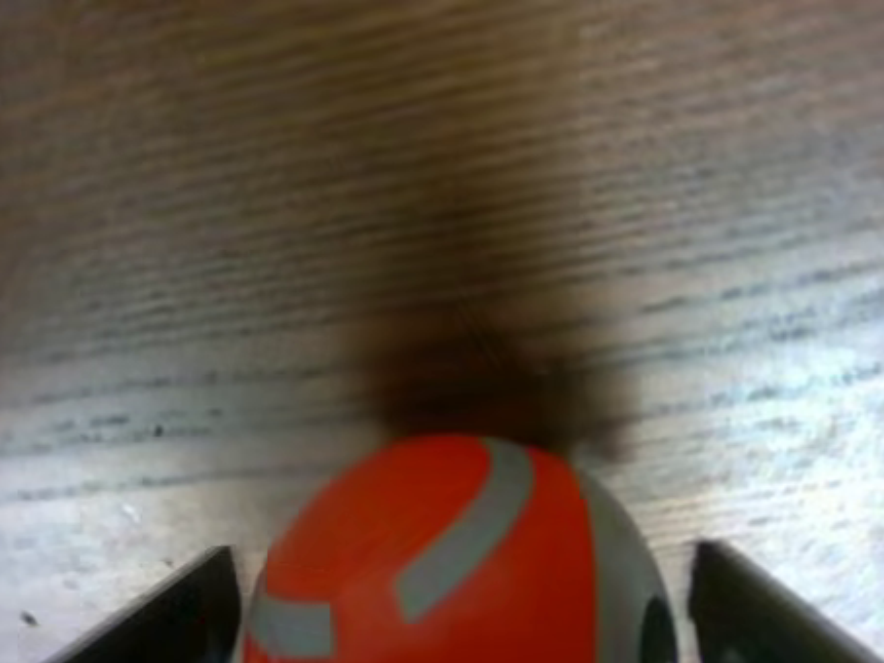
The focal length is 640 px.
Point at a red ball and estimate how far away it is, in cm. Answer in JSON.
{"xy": [461, 584], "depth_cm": 6.6}
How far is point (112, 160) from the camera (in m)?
0.09
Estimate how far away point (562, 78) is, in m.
0.08
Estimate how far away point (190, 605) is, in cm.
7.6
